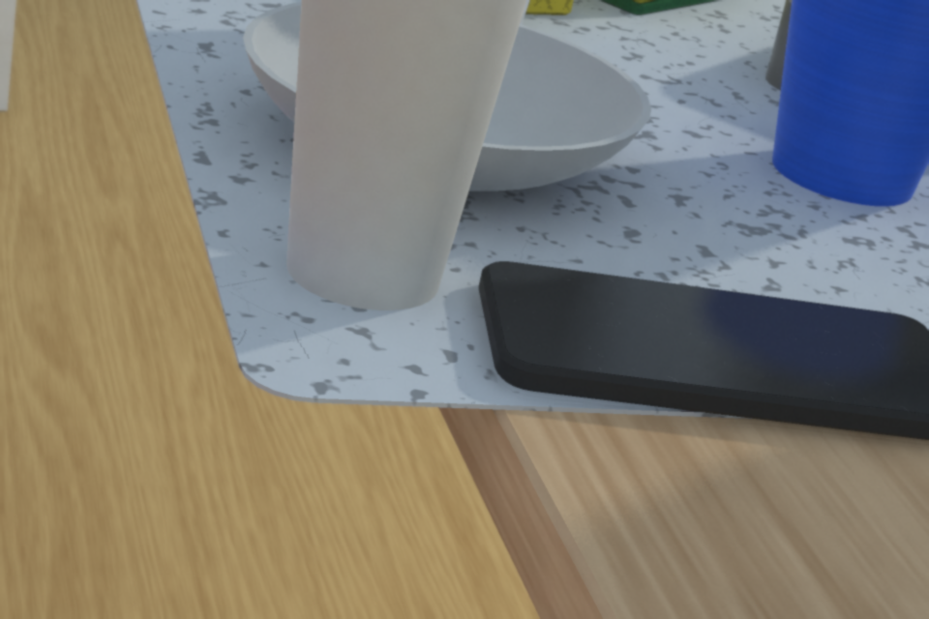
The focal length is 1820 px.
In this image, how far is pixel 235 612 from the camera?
5.623 feet

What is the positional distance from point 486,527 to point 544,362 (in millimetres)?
1441

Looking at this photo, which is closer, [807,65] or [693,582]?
[693,582]

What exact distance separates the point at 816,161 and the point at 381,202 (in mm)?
233

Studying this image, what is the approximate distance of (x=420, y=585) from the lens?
1.81m

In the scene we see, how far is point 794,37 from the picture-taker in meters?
0.68

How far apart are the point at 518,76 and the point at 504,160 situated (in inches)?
4.70

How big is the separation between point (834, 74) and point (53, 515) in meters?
1.29

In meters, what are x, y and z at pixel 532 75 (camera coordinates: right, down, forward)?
(0.026, -0.089, 0.692)

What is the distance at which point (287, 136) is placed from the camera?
0.64m

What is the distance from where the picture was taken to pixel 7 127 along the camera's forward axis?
2.65 m

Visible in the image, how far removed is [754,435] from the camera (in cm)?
50.7

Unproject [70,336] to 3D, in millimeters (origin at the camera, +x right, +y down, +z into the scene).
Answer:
(-462, 31, 2129)

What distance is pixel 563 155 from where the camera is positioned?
58.9 cm

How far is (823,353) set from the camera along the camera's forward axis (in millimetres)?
541

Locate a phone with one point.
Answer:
(706, 349)

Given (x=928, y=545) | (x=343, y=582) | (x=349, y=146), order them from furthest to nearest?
(x=343, y=582) > (x=349, y=146) > (x=928, y=545)

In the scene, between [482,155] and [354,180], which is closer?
[354,180]
